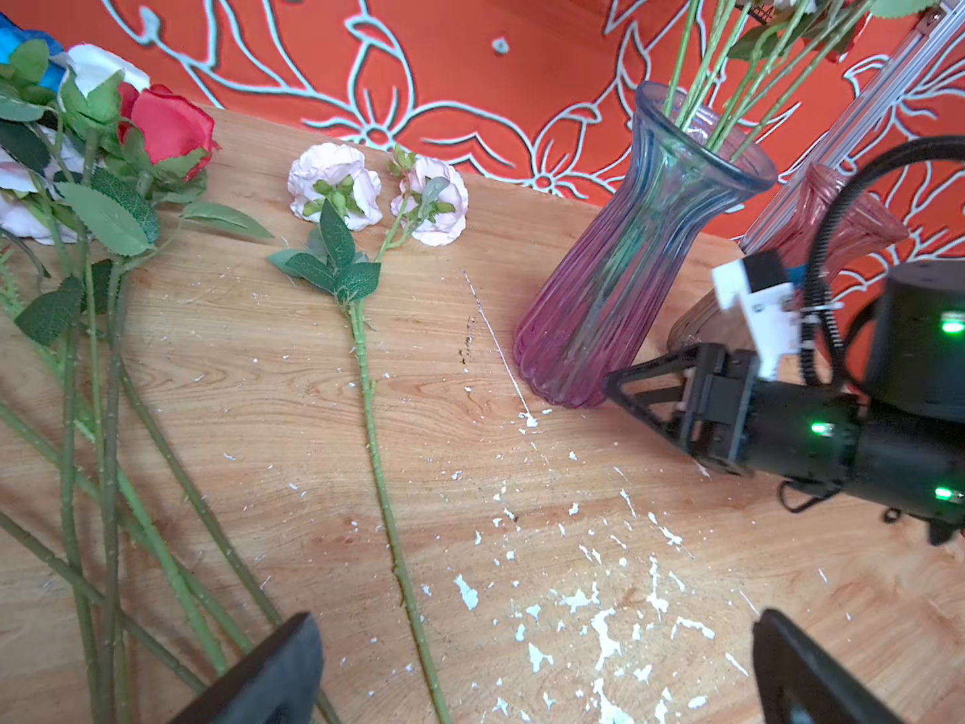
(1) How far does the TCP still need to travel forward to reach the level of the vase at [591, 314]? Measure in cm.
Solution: 26.2 cm
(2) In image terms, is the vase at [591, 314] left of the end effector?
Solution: no
